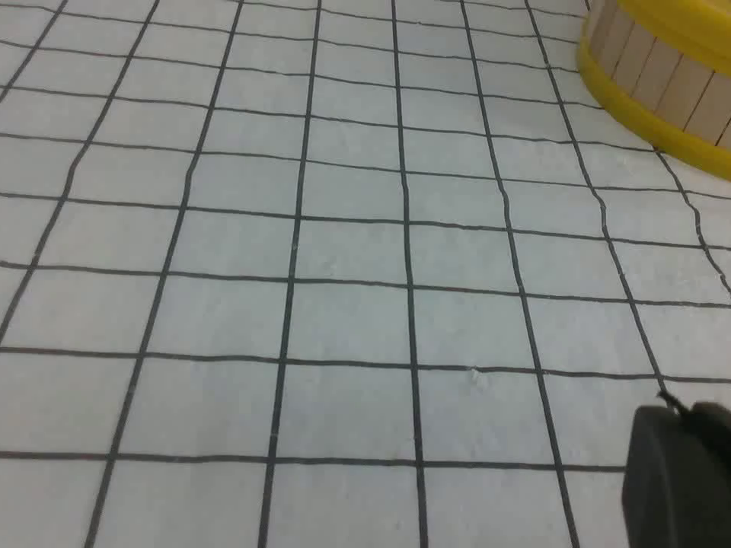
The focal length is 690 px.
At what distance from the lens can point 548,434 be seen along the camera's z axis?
0.23 m

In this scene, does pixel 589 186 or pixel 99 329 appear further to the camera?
pixel 589 186

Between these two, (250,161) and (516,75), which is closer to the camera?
(250,161)

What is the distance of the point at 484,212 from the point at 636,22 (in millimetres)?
140

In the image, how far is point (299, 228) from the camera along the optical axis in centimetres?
29.0

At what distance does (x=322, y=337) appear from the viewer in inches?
9.90

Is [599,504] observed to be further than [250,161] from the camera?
No

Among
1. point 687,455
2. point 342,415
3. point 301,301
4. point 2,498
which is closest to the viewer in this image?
point 687,455

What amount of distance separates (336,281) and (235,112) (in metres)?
0.12

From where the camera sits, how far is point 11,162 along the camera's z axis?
0.983 feet

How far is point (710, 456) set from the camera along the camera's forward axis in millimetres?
94

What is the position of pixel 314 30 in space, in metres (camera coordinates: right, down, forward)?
(-0.029, -0.143, 0.409)

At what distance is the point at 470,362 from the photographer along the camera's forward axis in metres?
0.25

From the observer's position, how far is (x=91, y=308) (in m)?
0.25

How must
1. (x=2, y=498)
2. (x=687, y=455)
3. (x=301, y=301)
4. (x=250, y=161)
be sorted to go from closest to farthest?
(x=687, y=455) < (x=2, y=498) < (x=301, y=301) < (x=250, y=161)

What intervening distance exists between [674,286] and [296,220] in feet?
0.54

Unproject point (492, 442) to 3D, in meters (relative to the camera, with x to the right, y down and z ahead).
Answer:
(0.042, 0.057, 0.228)

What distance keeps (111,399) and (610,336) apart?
0.599ft

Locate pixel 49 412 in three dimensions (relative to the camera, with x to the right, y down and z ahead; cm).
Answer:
(-9.7, 4.3, 22.1)

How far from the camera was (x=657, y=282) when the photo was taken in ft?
0.95

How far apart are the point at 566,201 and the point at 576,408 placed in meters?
0.12

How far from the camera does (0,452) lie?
0.688ft

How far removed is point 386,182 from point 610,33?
16.4cm
